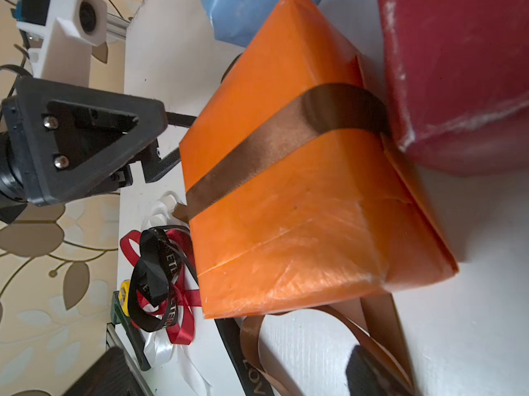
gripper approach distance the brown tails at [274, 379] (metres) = 0.086
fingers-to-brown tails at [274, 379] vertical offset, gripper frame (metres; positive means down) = 0.140
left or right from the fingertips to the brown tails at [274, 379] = right
